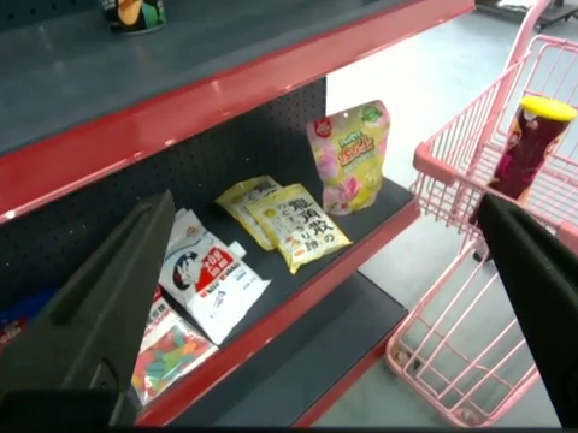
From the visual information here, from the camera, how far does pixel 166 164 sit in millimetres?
694

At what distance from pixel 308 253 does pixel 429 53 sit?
2.492m

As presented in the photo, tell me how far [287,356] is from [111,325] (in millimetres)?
888

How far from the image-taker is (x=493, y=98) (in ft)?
2.437

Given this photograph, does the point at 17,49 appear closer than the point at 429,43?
Yes

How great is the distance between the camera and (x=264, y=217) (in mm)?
729

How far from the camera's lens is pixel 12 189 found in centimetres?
27.4

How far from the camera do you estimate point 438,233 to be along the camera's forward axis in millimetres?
1310

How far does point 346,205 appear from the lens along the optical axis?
0.740 m

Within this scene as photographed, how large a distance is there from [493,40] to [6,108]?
126.65 inches

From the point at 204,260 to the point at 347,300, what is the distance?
1.637 feet

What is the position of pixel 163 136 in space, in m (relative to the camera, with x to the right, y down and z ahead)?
(-0.102, -0.064, 0.322)

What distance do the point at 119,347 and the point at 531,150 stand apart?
1.829 feet

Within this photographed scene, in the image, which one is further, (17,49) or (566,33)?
(566,33)

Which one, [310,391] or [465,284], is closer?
[310,391]

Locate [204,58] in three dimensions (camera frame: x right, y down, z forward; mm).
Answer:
(-76, -140, 354)

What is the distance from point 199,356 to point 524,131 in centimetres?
53.7

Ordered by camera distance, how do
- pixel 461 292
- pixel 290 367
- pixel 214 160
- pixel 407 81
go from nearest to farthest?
pixel 214 160 → pixel 290 367 → pixel 461 292 → pixel 407 81

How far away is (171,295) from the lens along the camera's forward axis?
0.611 metres

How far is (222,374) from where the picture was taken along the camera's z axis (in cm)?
59.7

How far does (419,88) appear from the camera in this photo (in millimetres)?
2349

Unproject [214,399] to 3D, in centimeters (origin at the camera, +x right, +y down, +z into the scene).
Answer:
(-16.3, 40.3, 85.7)

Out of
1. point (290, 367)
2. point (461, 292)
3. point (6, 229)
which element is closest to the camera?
point (6, 229)
